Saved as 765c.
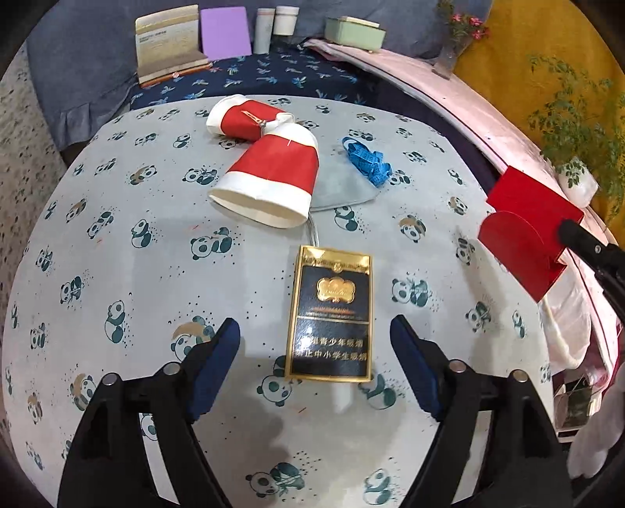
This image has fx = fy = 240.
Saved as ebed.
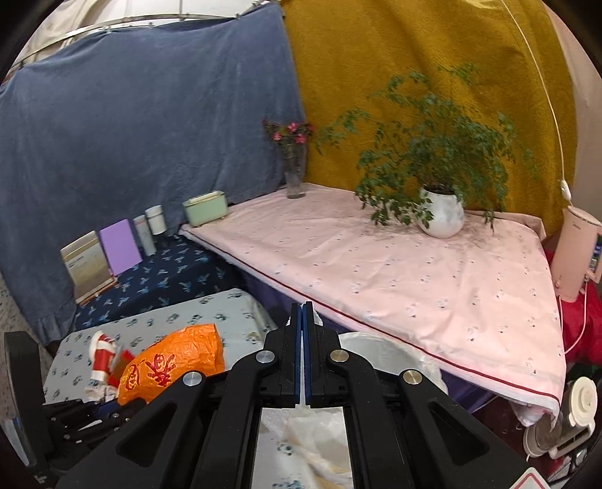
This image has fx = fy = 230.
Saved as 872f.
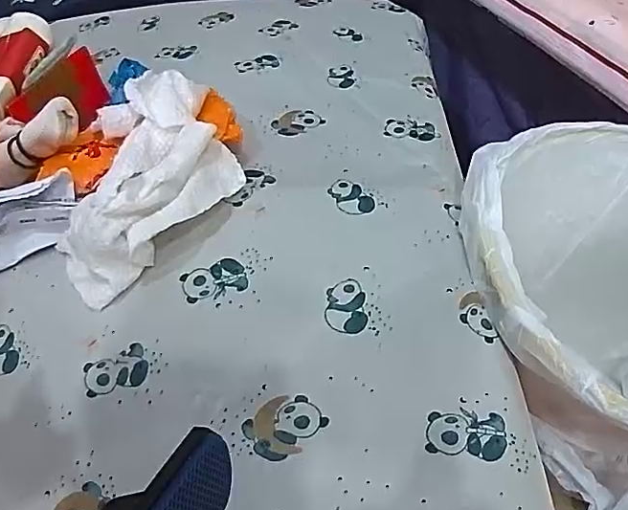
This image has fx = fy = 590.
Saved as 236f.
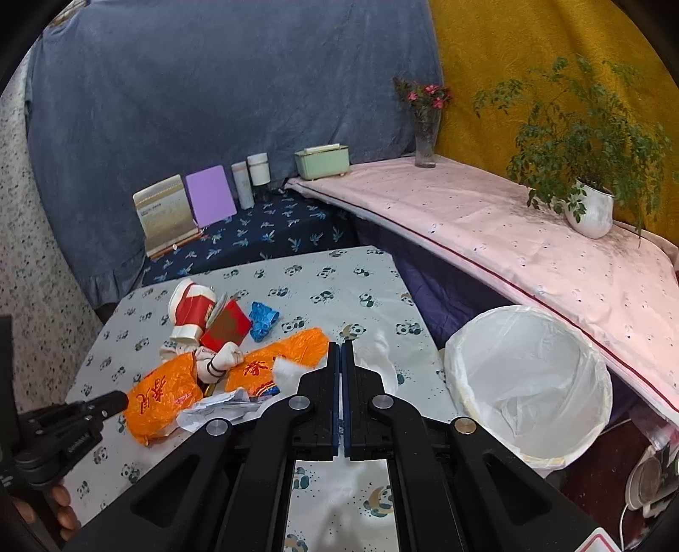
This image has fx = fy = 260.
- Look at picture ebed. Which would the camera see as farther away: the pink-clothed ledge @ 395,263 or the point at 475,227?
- the point at 475,227
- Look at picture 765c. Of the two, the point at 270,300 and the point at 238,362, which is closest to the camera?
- the point at 238,362
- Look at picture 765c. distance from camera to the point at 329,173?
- 24.2cm
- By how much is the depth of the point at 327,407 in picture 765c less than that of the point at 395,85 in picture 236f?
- 79.3cm
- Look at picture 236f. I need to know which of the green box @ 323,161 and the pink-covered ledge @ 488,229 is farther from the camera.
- the green box
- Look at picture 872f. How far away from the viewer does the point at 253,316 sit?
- 29.6cm
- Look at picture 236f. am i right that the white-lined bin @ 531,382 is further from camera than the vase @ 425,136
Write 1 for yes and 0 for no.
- 0
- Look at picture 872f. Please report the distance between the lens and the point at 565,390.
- 24.2cm
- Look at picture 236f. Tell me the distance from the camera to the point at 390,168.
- 101.4cm
